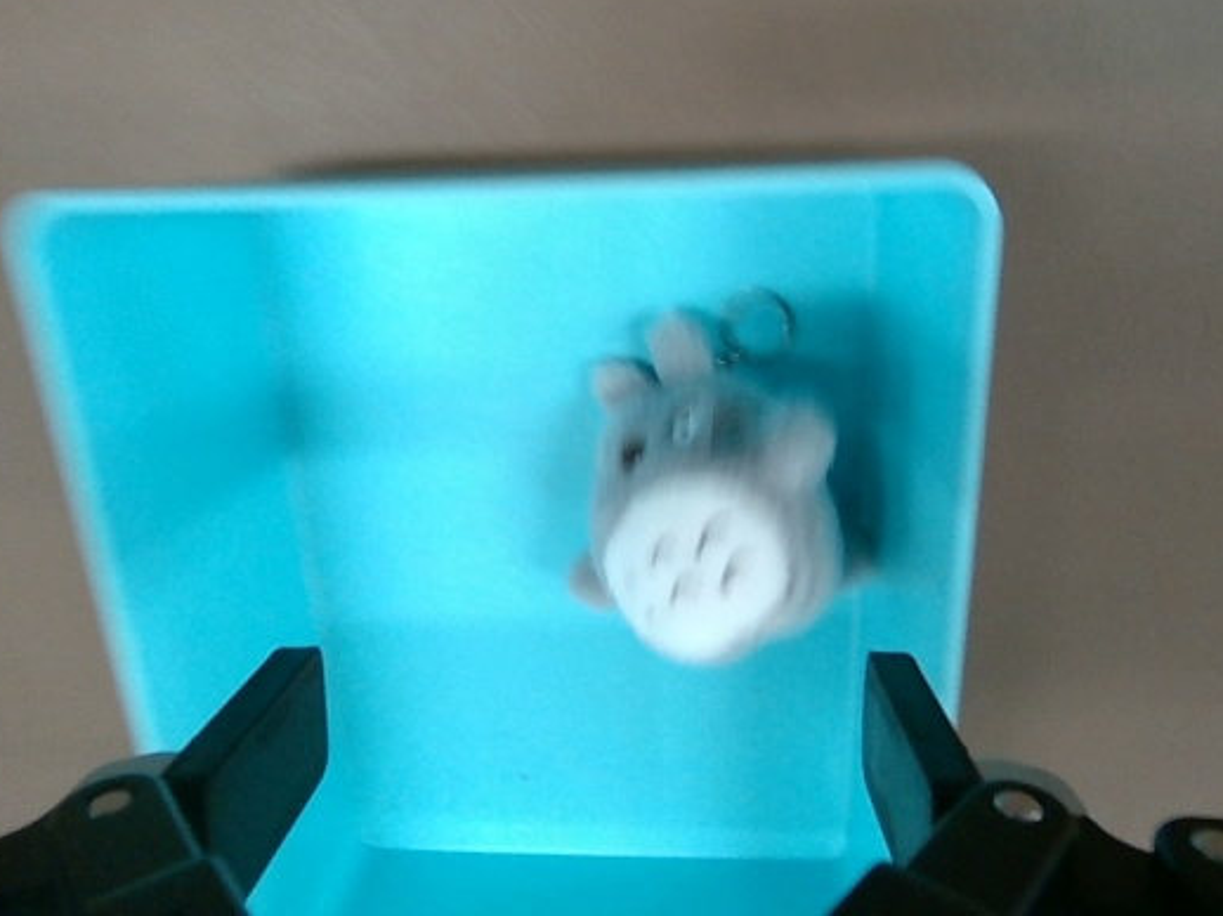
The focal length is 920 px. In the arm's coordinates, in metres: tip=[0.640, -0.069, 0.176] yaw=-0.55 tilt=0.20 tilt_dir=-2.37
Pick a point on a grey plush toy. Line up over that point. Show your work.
Grey plush toy: pixel (716, 520)
Where the gripper would land: (641, 430)
Offset right in the image: about 0.024 m
Offset up in the image: about -0.017 m
Image right, in the arm's axes = (cos(yaw), sin(yaw)) = (cos(-0.55), sin(-0.55)) = (0.853, -0.523)
Image up, in the arm's axes = (-sin(yaw), cos(yaw)) = (0.523, 0.853)
Move = offset right * image right + offset up * image up = 0.024 * (0.853, -0.523) + (-0.017) * (0.523, 0.853) = (0.012, -0.027) m
Goal = tip + move = (0.640, -0.069) + (0.012, -0.027) = (0.652, -0.096) m
Length of the move = sqrt(0.012^2 + (-0.027)^2) = 0.030 m
Lined up before the move (within 0.02 m)? 0.030 >= 0.02, so no
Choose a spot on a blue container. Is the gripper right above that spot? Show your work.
Blue container: pixel (326, 421)
Where the gripper would land: (641, 430)
Offset right in the image: about -0.121 m
Offset up in the image: about -0.011 m
Image right, in the arm's axes = (cos(yaw), sin(yaw)) = (cos(-0.55), sin(-0.55)) = (0.853, -0.523)
Image up, in the arm's axes = (-sin(yaw), cos(yaw)) = (0.523, 0.853)
Move = offset right * image right + offset up * image up = -0.121 * (0.853, -0.523) + (-0.011) * (0.523, 0.853) = (-0.109, 0.054) m
Goal = tip + move = (0.640, -0.069) + (-0.109, 0.054) = (0.531, -0.015) m
Length of the move = sqrt((-0.109)^2 + 0.054^2) = 0.122 m
Lined up (within 0.02 m)? 0.122 >= 0.02, so no
